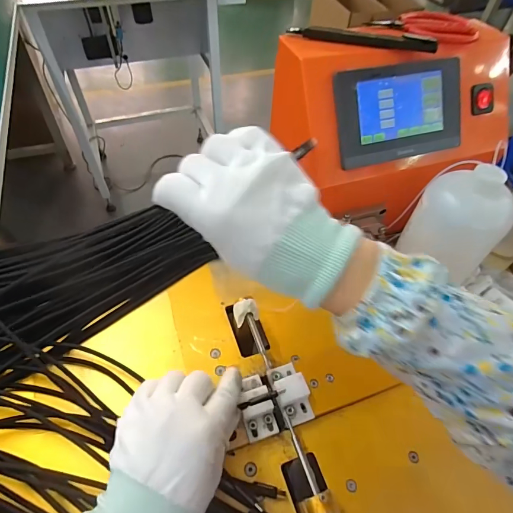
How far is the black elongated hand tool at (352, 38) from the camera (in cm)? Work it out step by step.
Edge pixels: (286, 31), (437, 47)
Physical span parallel to the image plane ≈ 14.1 cm
Span in the image = √((437 - 286)² + (47 - 31)²) = 152 px
Focal length ≈ 350 px
Depth = focal length · physical span / span in the image = 350 · 14.1 / 152 = 32.5 cm
